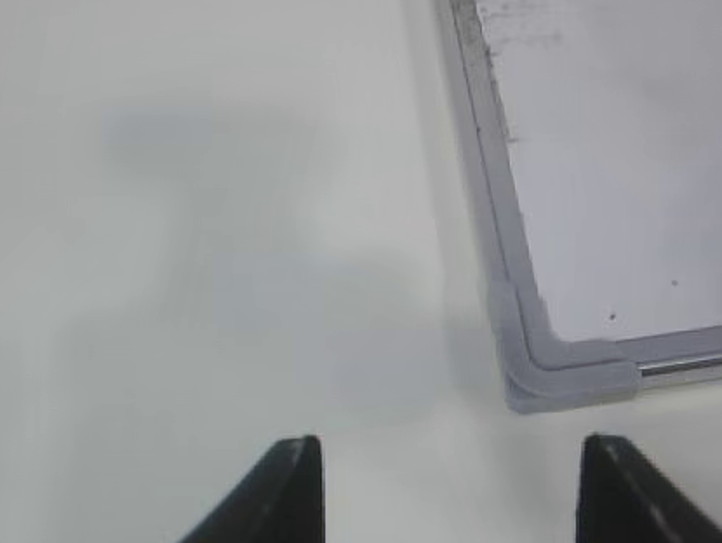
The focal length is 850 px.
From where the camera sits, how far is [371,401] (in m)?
0.315

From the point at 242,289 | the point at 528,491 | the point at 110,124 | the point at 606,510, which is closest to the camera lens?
the point at 606,510

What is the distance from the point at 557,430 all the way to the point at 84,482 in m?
0.169

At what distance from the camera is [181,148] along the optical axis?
0.383 meters

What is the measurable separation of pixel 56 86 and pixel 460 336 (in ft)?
0.739

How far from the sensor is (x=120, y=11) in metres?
0.426

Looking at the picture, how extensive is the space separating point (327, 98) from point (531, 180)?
10.2cm

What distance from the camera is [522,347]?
0.307 metres

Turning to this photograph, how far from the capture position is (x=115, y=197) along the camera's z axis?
375 millimetres

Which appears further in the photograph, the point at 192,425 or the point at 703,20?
the point at 703,20

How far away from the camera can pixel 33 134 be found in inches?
15.65

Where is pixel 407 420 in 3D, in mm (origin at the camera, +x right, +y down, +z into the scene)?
(17, 54, 309)

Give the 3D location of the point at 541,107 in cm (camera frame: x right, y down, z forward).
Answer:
(7.8, -7.1, 36.3)

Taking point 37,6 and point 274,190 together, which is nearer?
point 274,190

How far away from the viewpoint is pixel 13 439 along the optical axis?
329mm

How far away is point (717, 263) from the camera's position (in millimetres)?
316

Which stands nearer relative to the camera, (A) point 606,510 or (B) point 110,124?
(A) point 606,510

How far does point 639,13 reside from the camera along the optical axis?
1.244 feet

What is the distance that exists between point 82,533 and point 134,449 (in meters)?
0.032

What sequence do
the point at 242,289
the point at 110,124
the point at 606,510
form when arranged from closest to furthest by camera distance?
1. the point at 606,510
2. the point at 242,289
3. the point at 110,124

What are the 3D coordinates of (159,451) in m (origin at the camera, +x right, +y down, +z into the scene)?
(-0.072, 0.065, 0.318)

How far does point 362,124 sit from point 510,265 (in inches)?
3.84

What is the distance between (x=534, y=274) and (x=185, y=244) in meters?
0.144
